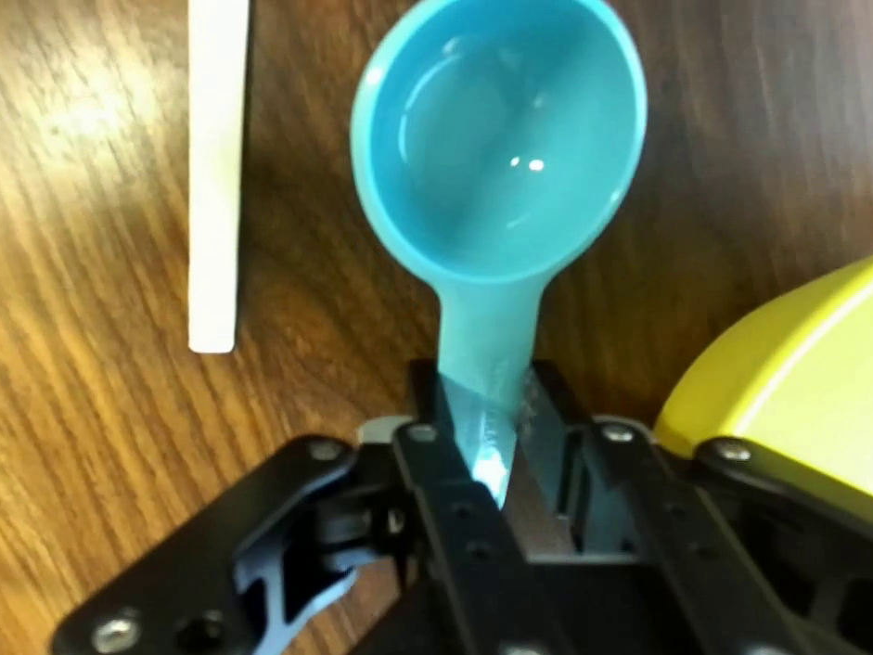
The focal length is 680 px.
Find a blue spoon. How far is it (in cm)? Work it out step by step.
Pixel: (501, 112)
Endpoints: (353, 173), (571, 260)
Span in the image = √((571 - 353)² + (260 - 173)²) = 235 px
Physical span ≈ 5.2 cm
Depth = focal length × physical span / span in the image = 680 × 5.2 / 235 = 15.0 cm
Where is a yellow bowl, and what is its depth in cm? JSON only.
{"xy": [815, 381], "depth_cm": 20.0}
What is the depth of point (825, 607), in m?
0.105
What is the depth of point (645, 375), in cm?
19.9
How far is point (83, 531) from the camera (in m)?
0.180
